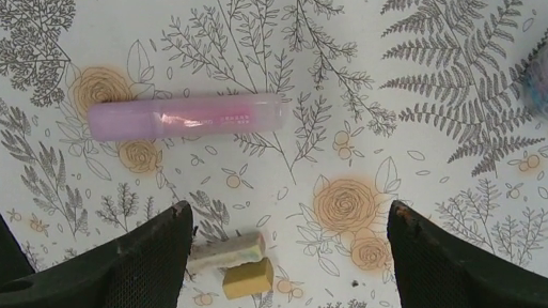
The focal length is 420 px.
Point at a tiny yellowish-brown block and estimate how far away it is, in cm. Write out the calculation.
Pixel: (251, 278)
Endpoints: (222, 285), (273, 273)
Span in the image = √((273 - 222)² + (285 - 273)²) = 52 px
Real span ≈ 3.5 cm
Depth = focal length · real span / span in the image = 420 · 3.5 / 52 = 28.3 cm
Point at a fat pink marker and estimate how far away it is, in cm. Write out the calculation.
Pixel: (253, 112)
Endpoints: (89, 123), (283, 111)
Span in the image = √((283 - 89)² + (123 - 111)²) = 194 px
Real span ≈ 11.7 cm
Depth = focal length · real span / span in the image = 420 · 11.7 / 194 = 25.3 cm
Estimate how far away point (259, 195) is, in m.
0.284
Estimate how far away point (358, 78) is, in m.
0.256
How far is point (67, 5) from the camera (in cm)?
24.6
